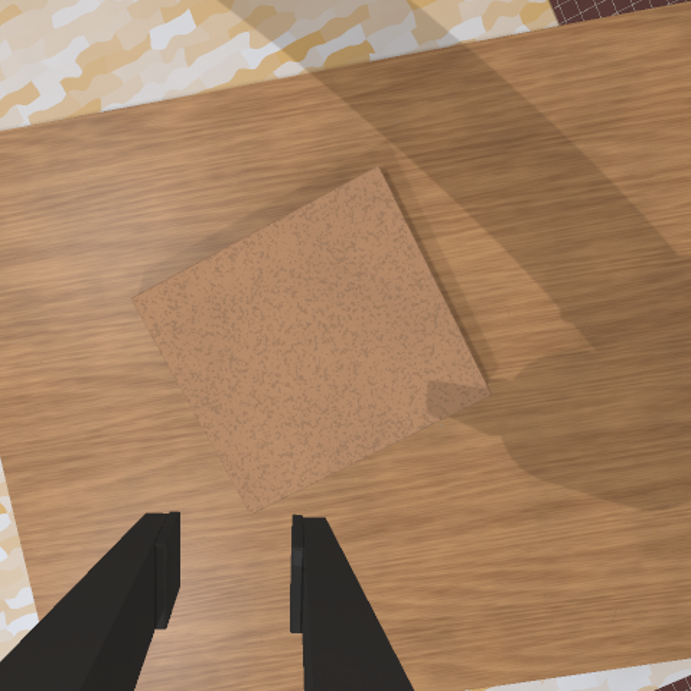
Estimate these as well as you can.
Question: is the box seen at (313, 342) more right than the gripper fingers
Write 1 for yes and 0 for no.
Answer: 1

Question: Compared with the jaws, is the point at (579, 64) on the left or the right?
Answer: Right

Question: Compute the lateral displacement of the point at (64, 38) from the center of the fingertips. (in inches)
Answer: Left 5.4 in

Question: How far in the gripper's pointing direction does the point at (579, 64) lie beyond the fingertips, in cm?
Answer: 30.1 cm

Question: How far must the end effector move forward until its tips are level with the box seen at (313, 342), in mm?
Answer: 280 mm

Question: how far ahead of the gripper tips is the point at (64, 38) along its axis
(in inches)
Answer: 12.0 in

